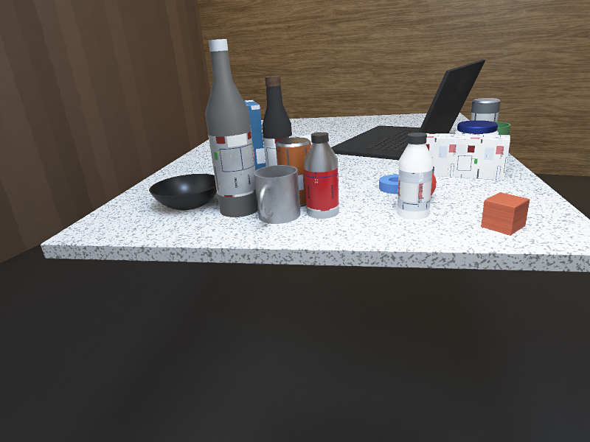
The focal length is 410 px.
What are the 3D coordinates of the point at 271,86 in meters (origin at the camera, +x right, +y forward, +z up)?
(-0.046, 0.787, 0.261)

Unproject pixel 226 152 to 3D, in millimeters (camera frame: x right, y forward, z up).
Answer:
(-119, 703, 118)

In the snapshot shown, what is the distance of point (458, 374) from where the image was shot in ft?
5.042

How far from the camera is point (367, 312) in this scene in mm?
1921

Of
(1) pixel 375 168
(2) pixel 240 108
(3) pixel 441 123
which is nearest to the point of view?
(2) pixel 240 108

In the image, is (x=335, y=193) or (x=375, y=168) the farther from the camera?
(x=375, y=168)

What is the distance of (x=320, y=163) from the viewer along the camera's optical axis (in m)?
0.678

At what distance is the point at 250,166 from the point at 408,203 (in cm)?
28.4

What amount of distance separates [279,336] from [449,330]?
745mm

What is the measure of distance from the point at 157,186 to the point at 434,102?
0.637 metres

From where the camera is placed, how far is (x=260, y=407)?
1.461 m

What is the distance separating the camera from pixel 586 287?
6.515ft

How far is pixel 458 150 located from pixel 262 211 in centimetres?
45.4

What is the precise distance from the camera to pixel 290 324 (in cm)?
188.0

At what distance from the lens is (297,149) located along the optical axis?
0.729 metres

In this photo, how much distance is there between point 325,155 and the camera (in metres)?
0.680

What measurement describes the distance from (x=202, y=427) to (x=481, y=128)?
1.272m

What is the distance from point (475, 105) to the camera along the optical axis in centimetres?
104.2

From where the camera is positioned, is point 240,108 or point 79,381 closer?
point 240,108

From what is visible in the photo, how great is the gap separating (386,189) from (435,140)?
165 mm

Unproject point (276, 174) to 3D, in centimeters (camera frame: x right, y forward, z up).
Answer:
(-3.5, 75.2, 8.5)

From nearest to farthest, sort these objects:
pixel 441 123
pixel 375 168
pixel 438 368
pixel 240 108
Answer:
pixel 240 108, pixel 375 168, pixel 441 123, pixel 438 368
